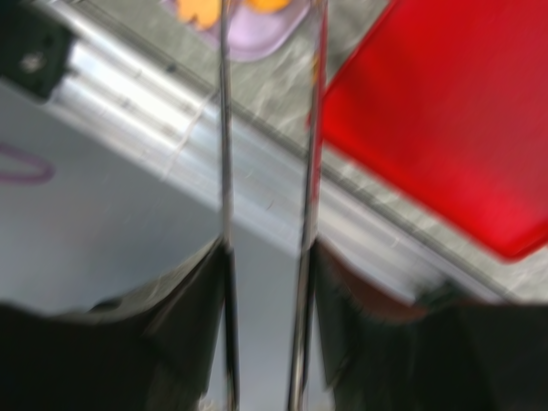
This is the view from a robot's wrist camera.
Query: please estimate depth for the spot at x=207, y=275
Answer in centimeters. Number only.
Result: 11.2
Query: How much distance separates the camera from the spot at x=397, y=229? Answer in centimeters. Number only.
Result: 32.4
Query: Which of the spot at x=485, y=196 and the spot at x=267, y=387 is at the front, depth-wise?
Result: spot at x=485, y=196
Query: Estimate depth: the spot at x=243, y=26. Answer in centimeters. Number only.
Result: 22.8
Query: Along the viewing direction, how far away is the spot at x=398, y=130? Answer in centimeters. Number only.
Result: 26.4
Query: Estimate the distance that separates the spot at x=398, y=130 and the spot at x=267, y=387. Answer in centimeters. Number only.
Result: 45.8
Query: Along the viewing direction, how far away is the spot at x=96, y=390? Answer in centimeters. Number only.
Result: 5.3
